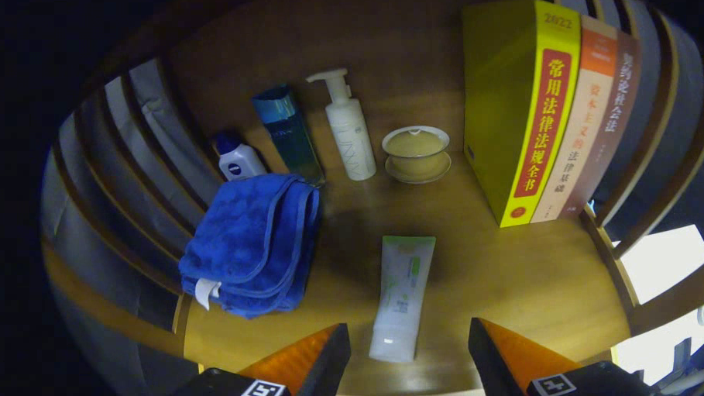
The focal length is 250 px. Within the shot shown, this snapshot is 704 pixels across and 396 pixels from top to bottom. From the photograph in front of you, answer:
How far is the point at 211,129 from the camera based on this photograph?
0.351 meters

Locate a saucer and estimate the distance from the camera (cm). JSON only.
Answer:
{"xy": [419, 179], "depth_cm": 31.6}

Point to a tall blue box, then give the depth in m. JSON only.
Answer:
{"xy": [287, 134], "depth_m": 0.311}

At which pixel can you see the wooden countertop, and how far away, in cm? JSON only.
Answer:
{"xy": [517, 281], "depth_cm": 19.1}

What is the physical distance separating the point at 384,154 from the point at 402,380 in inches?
13.02

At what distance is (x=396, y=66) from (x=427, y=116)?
0.307 feet

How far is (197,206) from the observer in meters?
0.339

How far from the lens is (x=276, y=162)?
1.334 ft

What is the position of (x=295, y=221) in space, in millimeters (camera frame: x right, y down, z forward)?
(-58, 25, 254)

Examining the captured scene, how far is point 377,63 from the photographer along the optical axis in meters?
0.269

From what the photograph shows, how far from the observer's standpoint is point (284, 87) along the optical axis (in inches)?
10.92

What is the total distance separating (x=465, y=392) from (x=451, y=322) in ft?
0.252

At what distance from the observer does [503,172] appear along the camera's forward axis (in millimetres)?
214

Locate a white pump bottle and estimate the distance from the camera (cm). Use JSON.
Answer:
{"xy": [348, 126], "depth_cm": 30.5}

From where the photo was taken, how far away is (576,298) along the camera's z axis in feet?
0.498

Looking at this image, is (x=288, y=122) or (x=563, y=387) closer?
(x=563, y=387)

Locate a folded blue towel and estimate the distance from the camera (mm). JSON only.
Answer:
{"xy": [254, 242], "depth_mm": 236}

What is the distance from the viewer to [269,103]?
0.889 ft

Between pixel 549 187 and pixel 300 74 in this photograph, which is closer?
pixel 549 187

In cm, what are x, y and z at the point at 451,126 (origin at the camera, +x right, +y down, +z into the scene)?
(13.5, -12.1, 33.0)

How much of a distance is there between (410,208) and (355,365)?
0.688 feet

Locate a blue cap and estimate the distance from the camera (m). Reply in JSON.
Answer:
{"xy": [228, 141], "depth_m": 0.338}

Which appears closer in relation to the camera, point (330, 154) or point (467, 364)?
point (467, 364)
